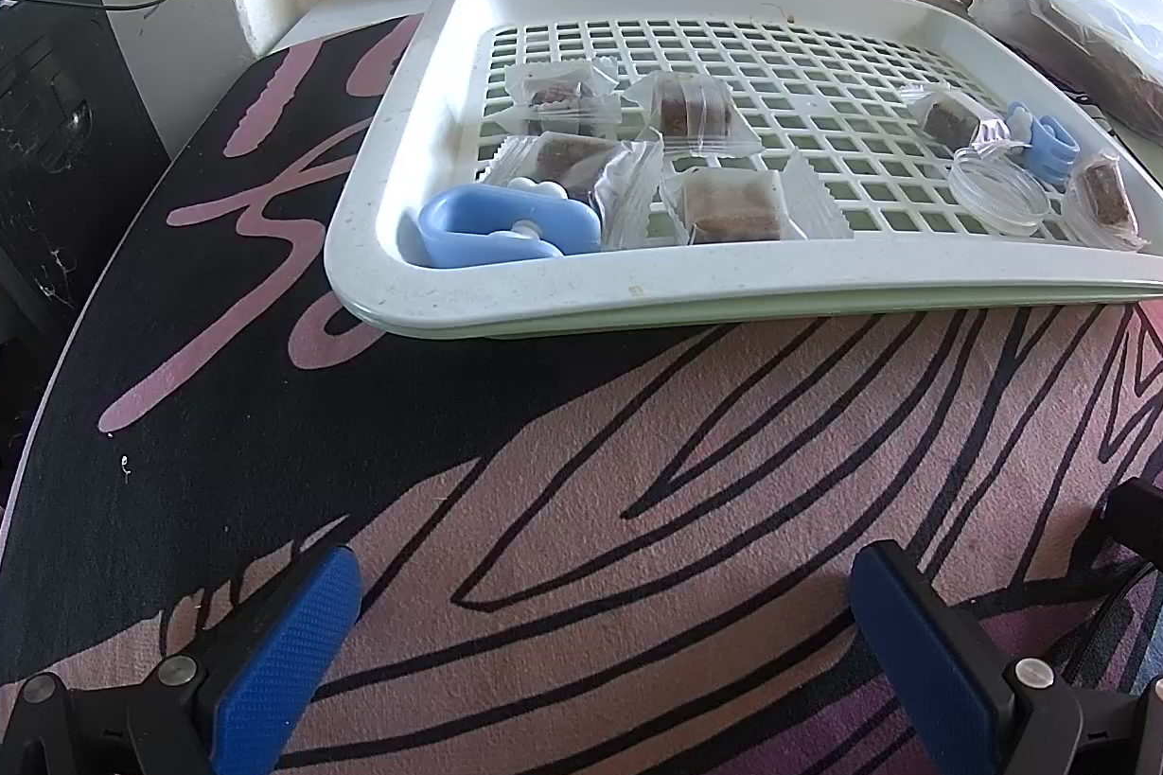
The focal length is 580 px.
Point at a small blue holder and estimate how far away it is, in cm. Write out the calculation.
Location: (458, 224)
Opposite edges: (421, 231), (595, 212)
Size in the image = √((595 - 421)² + (231 - 212)²) = 175 px
True size ≈ 4.1 cm
Depth = focal length × true size / size in the image = 580 × 4.1 / 175 = 13.6 cm
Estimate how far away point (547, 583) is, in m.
0.11
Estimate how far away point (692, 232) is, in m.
0.13
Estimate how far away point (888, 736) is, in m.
0.09
